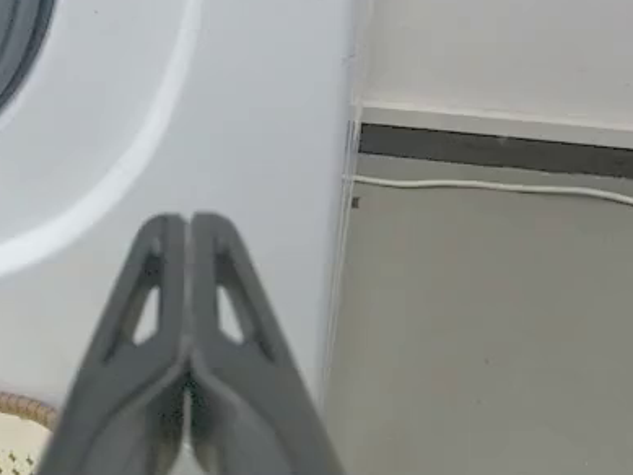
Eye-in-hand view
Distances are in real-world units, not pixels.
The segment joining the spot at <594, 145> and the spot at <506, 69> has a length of 13.1 cm.
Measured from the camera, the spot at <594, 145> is 93.5 cm away.
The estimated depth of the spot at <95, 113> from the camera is 37.7 cm.
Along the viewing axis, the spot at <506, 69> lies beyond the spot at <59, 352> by 43.5 cm.
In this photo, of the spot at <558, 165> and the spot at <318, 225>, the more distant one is the spot at <558, 165>.
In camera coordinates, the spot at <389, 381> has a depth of 74.2 cm.
